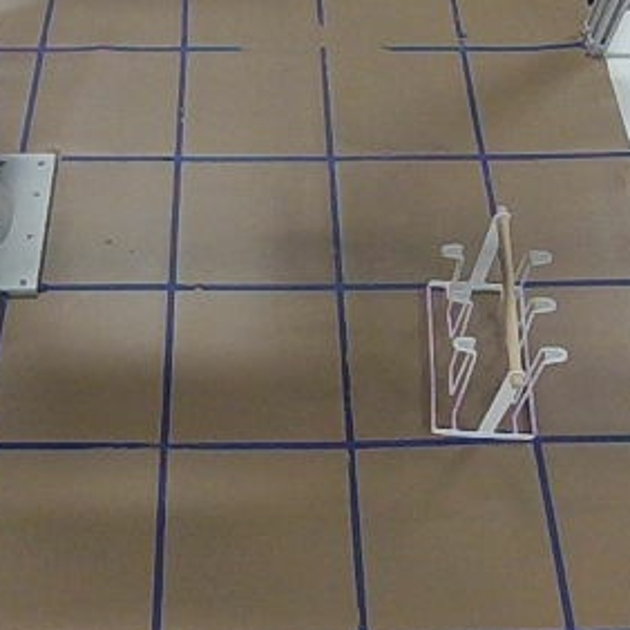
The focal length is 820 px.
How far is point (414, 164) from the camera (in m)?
1.287
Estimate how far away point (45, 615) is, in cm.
95.7
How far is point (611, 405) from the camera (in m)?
1.083
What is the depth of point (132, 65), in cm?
139.8
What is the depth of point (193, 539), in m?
1.000
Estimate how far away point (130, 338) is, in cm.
114.2
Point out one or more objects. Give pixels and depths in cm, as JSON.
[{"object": "white cup rack", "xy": [485, 367], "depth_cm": 110.7}]
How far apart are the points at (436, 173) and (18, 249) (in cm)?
64.4
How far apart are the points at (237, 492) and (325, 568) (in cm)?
14.1
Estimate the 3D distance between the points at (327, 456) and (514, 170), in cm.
56.0
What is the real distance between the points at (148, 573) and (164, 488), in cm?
10.6
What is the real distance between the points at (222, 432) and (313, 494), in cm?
14.3
